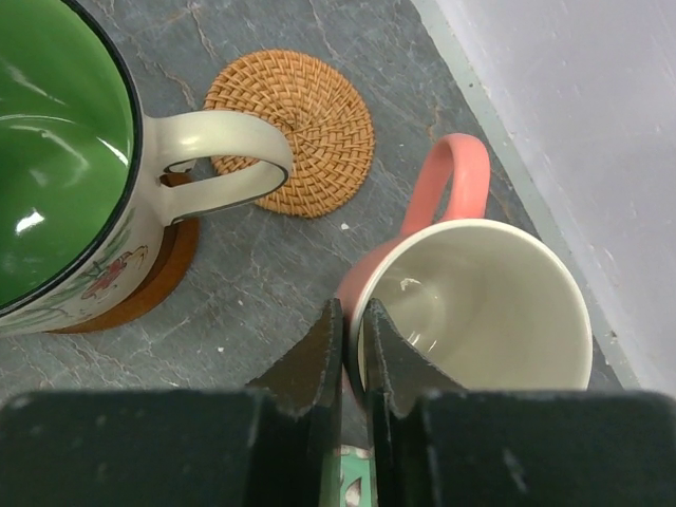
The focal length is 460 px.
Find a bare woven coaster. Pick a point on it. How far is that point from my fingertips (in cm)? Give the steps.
Where the fingertips would meet: pixel (356, 307), depth: about 14.9 cm
Bare woven coaster: pixel (305, 121), depth: about 26.3 cm
Ahead = object depth - fingertip depth = 26.3 - 14.9 = 11.4 cm
Right of the fingertips: about -3.0 cm
Down from the fingertips: about -9.4 cm
Total distance = sqrt(ahead^2 + right^2 + down^2) = sqrt(11.4^2 + (-3.0)^2 + (-9.4)^2) = 15.1 cm
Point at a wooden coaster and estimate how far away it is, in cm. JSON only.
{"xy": [151, 284], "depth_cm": 22.3}
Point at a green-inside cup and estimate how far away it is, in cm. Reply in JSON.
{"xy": [11, 160], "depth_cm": 20.0}
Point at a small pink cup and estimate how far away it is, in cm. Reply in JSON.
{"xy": [484, 306], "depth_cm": 17.6}
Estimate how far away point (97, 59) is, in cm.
13.0
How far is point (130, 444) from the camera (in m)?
0.031
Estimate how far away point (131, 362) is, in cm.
22.2
